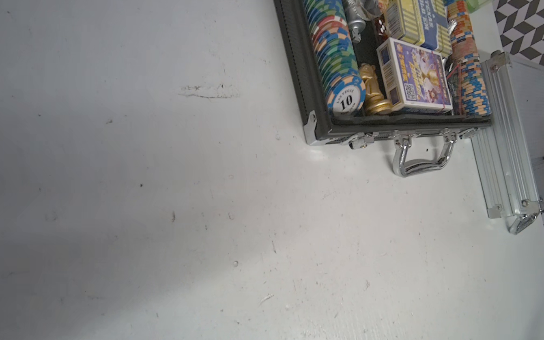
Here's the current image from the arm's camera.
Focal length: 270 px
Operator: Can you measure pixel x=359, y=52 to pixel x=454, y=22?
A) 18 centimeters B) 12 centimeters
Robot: A
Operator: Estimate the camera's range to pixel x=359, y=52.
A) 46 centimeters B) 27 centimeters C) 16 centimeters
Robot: B
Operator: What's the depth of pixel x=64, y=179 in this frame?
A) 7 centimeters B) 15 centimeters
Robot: B
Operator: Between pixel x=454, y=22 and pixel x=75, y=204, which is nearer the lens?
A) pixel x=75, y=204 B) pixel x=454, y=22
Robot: A
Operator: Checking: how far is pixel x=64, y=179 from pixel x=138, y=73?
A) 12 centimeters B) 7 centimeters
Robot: B
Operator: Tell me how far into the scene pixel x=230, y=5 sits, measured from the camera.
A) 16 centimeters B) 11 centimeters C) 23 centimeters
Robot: C
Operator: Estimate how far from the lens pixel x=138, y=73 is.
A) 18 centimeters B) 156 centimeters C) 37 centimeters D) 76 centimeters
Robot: A
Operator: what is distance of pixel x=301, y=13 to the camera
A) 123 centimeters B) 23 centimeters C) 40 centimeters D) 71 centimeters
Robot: B
